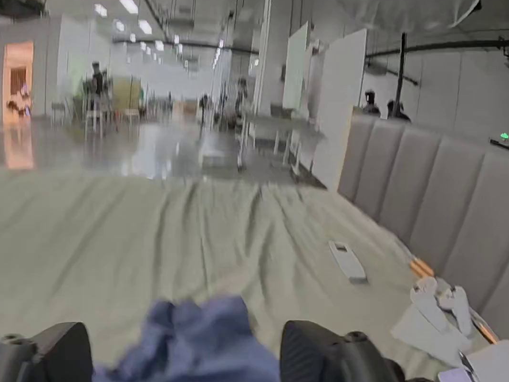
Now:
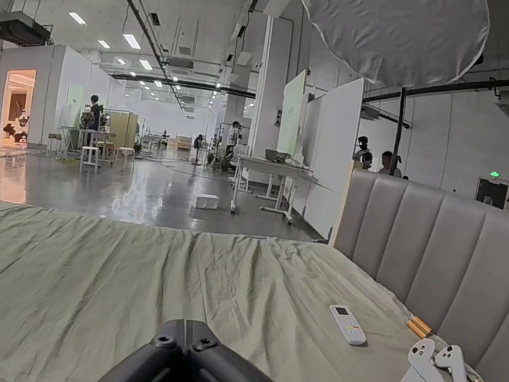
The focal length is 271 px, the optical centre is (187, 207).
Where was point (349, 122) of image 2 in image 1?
[352, 72]
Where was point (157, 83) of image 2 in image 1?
[159, 45]
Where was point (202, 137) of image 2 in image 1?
[207, 97]
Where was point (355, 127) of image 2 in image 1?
[359, 77]
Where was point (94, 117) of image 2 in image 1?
[96, 84]
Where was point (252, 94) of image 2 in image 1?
[255, 52]
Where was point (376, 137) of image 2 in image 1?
[383, 92]
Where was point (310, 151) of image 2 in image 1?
[316, 105]
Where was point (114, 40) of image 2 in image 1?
[111, 6]
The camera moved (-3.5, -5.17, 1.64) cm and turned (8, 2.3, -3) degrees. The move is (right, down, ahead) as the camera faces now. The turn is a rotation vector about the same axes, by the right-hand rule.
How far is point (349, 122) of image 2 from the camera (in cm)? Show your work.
In image 1: (352, 72)
Lens distortion: too large to triangulate
Depth by eye ≈ 239.9 cm
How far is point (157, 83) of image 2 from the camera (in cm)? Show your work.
In image 1: (159, 45)
Lens distortion: too large to triangulate
Depth by eye ≈ 687.9 cm
